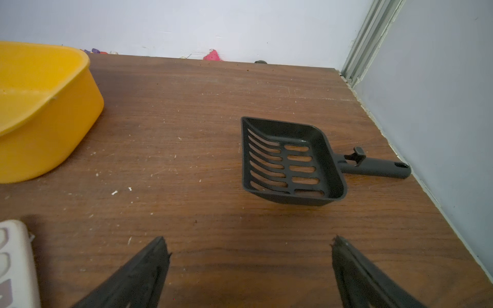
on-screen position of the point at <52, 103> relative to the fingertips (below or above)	Above.
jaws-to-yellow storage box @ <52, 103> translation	Left: 186 millimetres / up: 53 millimetres / forward: 101 millimetres.
